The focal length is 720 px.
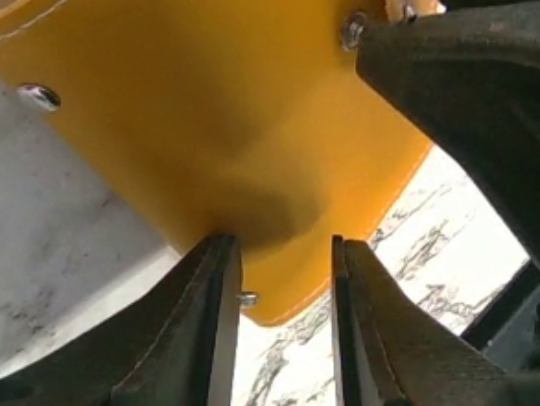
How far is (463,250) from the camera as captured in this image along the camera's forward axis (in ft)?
0.838

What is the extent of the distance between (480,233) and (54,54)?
190mm

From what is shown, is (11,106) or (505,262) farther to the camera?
(505,262)

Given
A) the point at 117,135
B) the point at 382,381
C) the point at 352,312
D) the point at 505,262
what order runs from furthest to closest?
the point at 505,262, the point at 117,135, the point at 352,312, the point at 382,381

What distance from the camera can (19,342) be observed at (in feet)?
0.476

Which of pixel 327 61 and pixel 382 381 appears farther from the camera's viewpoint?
pixel 327 61

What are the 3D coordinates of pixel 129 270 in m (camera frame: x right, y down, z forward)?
(-0.029, 0.014, 0.156)

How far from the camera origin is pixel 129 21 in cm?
11.0

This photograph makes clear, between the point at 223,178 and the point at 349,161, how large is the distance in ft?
0.112

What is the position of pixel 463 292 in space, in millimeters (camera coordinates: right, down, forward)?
(73, 33, 269)

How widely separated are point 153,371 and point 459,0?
0.094 meters

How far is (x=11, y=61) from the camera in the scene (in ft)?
0.354

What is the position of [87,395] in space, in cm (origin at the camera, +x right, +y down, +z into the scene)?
(-1.8, 1.9, 7.3)

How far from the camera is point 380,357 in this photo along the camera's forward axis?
0.085 metres

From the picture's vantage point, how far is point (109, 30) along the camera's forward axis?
109 millimetres

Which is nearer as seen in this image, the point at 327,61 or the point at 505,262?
the point at 327,61

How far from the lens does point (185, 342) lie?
0.094 m

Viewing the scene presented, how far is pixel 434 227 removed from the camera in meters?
0.235

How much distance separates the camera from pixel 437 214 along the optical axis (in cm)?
23.4

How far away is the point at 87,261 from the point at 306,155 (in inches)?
1.92

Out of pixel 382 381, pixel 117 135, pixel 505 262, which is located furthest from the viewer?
pixel 505 262

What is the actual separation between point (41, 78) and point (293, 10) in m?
0.046
